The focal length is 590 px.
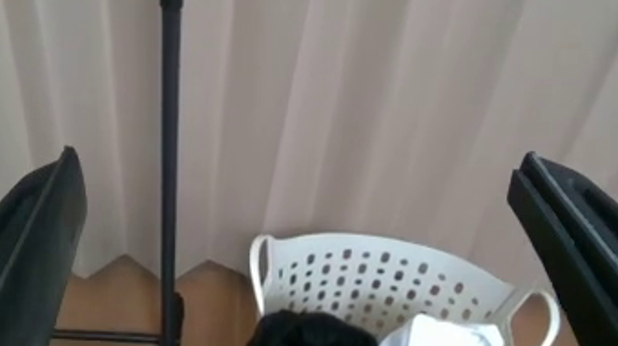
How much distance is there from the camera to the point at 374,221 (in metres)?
1.255

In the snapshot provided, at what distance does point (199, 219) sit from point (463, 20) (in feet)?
2.111

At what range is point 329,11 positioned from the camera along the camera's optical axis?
3.224ft

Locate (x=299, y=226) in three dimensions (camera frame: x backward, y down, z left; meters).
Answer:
(-1.281, 0.117, 0.020)

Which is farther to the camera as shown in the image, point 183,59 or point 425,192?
point 425,192

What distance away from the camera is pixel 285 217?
124.1 cm

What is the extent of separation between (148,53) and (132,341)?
1.905 feet

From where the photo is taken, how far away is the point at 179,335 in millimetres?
1185

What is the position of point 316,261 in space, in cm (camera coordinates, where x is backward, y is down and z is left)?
(-106.7, 15.9, -1.3)

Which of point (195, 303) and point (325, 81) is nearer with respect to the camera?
point (325, 81)

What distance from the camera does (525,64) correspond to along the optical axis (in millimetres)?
1071

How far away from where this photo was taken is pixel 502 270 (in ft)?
4.641

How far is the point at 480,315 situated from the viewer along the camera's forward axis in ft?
3.429

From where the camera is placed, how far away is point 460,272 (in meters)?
1.064

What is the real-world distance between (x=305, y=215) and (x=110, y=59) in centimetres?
50.7

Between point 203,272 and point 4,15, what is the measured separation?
2.277 ft

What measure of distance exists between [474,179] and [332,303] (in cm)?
38.0

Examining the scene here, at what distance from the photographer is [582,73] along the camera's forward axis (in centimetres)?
109.8

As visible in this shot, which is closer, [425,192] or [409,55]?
[409,55]

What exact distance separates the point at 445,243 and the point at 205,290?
1.794 feet

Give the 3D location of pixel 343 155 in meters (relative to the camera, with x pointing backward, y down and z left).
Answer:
(-1.169, -0.032, -0.066)
